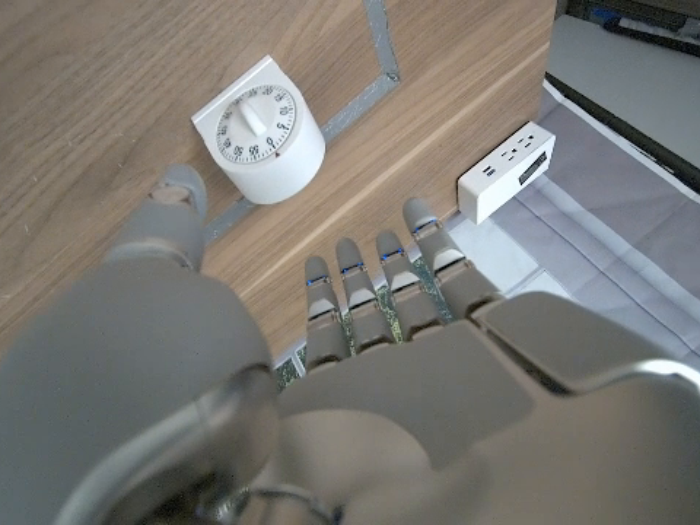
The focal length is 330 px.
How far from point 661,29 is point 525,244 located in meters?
1.675

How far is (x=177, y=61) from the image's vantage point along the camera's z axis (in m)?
0.230

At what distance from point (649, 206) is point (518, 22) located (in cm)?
34.7

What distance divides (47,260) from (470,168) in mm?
505

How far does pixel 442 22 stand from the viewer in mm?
321

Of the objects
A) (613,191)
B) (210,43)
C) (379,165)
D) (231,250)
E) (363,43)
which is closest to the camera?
(210,43)

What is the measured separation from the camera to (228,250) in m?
0.355

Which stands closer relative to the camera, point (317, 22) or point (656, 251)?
point (317, 22)

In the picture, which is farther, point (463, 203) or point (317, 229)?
point (463, 203)

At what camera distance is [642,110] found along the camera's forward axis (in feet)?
4.535

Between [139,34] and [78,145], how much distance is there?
8.4 cm

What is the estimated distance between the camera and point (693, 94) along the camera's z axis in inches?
53.14

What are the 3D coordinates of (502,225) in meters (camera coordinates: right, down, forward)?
(0.255, -0.057, 0.552)

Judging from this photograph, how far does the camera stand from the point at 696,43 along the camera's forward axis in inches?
54.57

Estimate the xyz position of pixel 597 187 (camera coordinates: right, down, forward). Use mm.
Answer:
(401, -112, 540)

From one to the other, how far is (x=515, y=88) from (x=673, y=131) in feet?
4.537

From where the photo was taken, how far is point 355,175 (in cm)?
38.4

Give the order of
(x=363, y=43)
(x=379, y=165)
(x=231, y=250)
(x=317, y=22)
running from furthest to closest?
(x=379, y=165) > (x=231, y=250) > (x=363, y=43) > (x=317, y=22)

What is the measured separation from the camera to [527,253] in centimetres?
52.5

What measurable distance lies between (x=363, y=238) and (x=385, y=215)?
43mm

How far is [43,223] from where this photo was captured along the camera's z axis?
0.248 m

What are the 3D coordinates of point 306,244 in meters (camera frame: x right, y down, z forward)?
(-0.054, -0.021, 0.414)

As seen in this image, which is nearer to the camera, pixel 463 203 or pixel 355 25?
pixel 355 25
